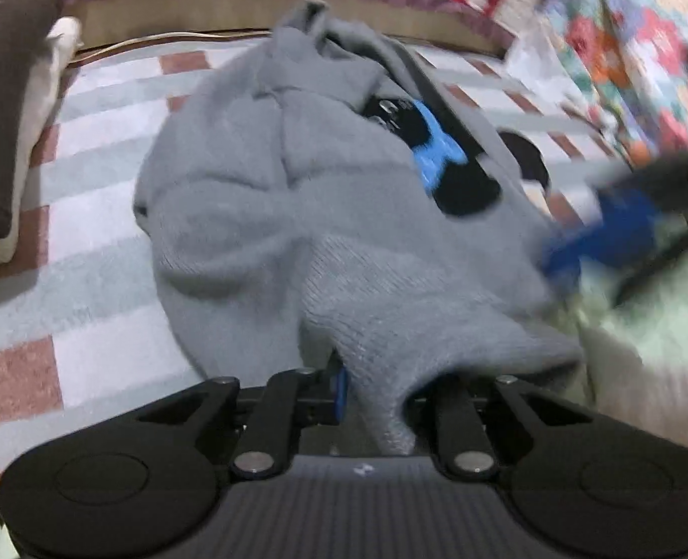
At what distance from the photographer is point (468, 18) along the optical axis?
2.166 ft

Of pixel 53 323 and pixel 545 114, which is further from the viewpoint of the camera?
pixel 545 114

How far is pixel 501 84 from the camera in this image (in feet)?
2.204

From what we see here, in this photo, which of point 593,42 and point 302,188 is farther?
point 593,42

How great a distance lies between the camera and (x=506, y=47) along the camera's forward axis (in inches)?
30.52

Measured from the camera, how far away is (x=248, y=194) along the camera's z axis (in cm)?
24.6

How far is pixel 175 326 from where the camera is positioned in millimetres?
214

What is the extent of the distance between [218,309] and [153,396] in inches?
3.15

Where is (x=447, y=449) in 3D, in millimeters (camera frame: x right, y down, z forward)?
(20, 33, 65)

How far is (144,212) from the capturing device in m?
0.262

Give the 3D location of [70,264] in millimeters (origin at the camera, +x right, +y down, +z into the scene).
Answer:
(-217, -10, 237)

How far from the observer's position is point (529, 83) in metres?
0.740

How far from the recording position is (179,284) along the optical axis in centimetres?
20.0

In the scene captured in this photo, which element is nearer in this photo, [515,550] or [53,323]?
[515,550]

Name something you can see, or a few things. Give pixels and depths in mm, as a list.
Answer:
- grey sweater [268, 217]: 234 mm

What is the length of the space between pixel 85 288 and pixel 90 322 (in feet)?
0.098

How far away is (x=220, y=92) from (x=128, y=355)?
256 millimetres

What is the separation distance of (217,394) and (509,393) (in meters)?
0.074
